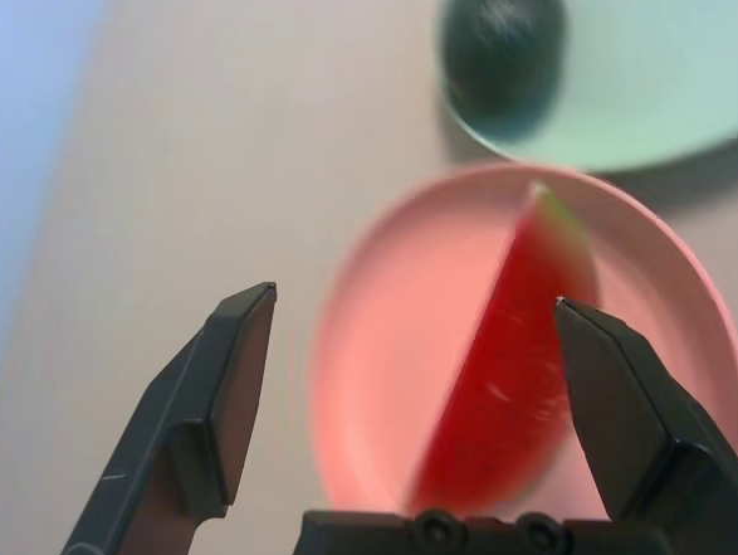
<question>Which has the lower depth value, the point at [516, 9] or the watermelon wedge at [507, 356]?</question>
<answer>The nearer one is the watermelon wedge at [507, 356].</answer>
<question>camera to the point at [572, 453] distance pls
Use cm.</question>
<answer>Looks like 18.7 centimeters.</answer>
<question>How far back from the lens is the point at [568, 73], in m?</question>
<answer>Maybe 0.216 meters.</answer>
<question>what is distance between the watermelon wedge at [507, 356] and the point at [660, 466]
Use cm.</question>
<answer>It's about 9.2 centimeters.</answer>
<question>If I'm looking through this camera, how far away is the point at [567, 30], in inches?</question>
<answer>Close to 8.5 inches.</answer>
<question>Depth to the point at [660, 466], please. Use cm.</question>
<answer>The depth is 7.4 centimeters.</answer>
